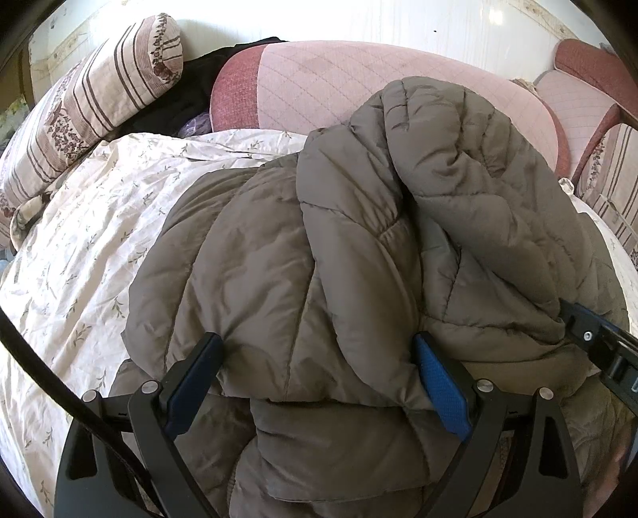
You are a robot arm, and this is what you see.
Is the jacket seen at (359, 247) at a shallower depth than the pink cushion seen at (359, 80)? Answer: Yep.
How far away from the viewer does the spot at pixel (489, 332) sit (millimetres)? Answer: 90 millimetres.
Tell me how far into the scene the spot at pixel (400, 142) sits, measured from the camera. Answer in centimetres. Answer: 10.4 centimetres.
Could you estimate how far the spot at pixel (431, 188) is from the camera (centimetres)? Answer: 9.6 centimetres.
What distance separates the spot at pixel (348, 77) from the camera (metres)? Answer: 0.282 metres.
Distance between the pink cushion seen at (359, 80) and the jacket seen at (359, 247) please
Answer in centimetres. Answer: 32.5 centimetres.
